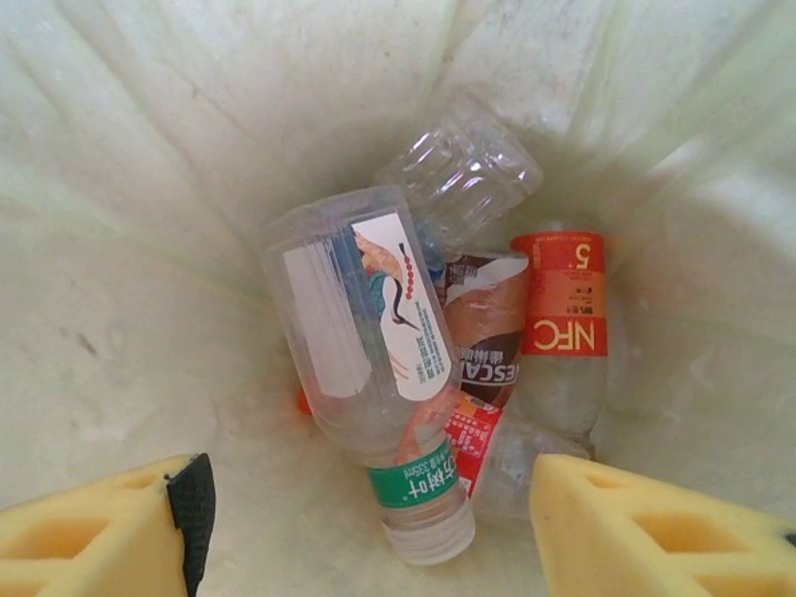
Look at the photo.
Suppose you stand behind the camera facing the same way. Which shoulder, left or right, is the red NFC bottle @ (562, 309) farther from?
A. left
B. right
-> A
Which side, right or left, should the arm veer to deliberately nudge the red NFC bottle @ (562, 309)?
A. left
B. right
-> B
